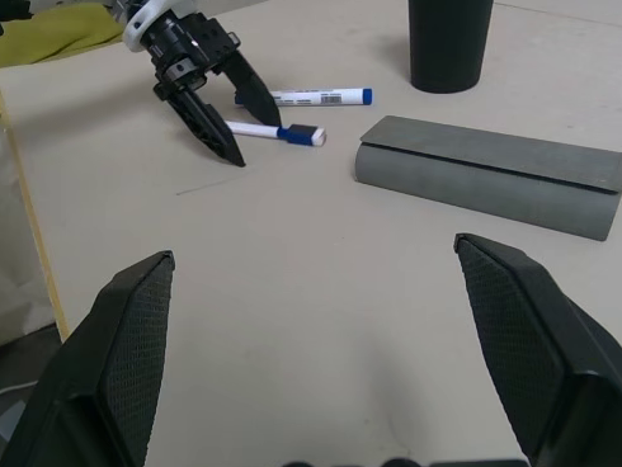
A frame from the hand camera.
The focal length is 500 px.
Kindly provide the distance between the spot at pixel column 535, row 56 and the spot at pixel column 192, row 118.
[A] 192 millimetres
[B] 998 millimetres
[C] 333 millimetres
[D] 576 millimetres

[C]

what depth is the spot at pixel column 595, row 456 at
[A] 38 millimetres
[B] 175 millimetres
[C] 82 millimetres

[C]

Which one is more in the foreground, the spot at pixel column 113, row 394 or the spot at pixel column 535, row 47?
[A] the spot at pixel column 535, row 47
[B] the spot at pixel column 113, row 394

[B]

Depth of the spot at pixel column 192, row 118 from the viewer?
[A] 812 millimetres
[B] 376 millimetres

[B]

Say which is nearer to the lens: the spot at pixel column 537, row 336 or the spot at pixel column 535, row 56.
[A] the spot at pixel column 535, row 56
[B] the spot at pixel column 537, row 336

[B]

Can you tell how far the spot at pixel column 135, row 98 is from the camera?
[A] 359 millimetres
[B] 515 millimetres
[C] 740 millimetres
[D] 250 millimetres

[B]

